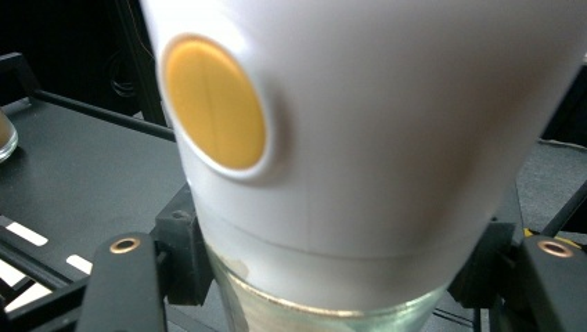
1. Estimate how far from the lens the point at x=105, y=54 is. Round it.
1.4 m.
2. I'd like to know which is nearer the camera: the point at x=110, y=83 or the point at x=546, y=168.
The point at x=110, y=83.
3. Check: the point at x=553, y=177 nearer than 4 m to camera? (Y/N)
Y.
